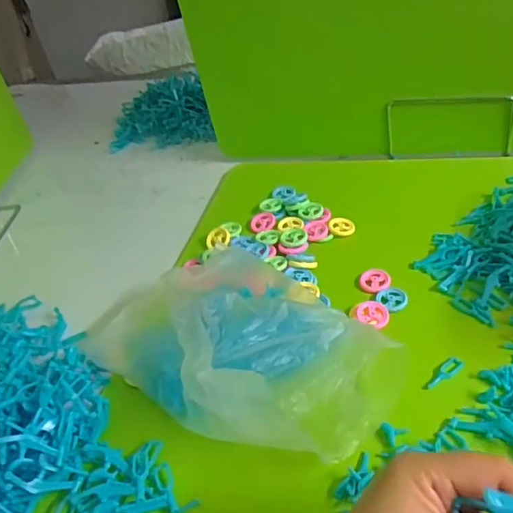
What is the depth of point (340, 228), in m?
0.577
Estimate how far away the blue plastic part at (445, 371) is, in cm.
42.5
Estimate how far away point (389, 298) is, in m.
0.491
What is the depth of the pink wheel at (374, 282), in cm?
51.5
